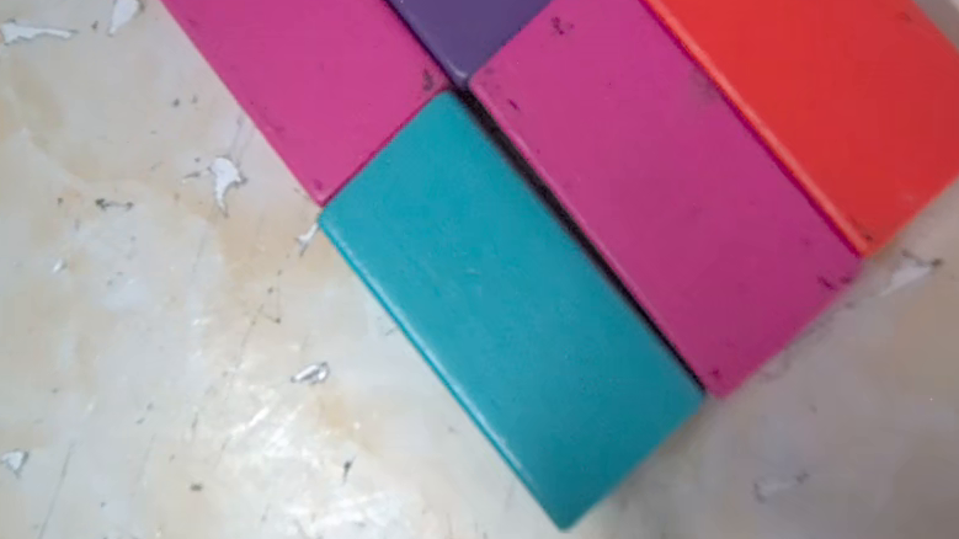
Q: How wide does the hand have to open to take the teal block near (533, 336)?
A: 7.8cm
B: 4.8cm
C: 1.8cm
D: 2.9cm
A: D
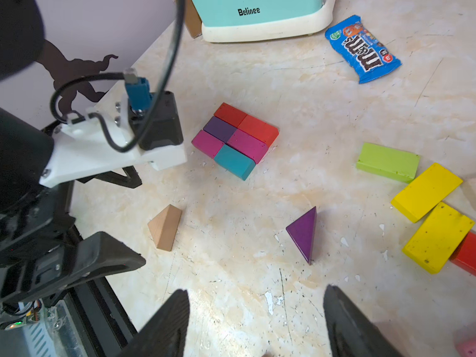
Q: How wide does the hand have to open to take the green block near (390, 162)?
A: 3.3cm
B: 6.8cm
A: A
